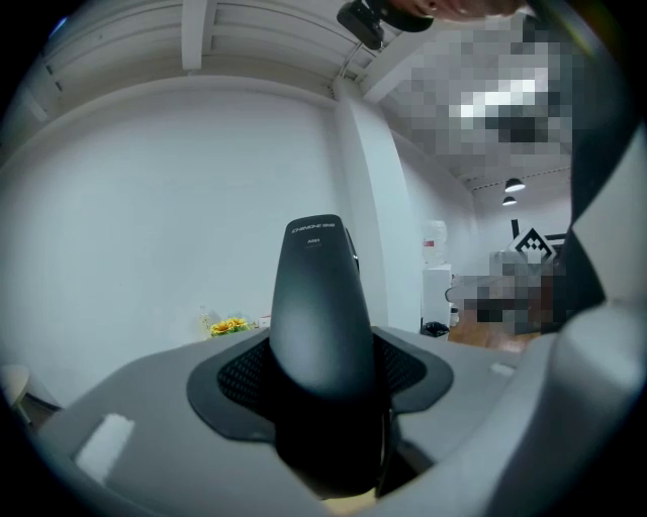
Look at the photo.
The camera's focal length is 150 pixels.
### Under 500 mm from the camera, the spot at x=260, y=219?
nope

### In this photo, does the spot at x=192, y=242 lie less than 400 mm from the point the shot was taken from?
nope

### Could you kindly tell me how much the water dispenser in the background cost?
I'm sorry, but I can't tell its price from the photo.

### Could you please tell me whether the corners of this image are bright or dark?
The corners of the image are dark, as in a wide-angle fisheye view.

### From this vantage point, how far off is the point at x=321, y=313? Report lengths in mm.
The depth is 94 mm.

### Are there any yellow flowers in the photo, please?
Yes, there are some yellow flowers near the wall.

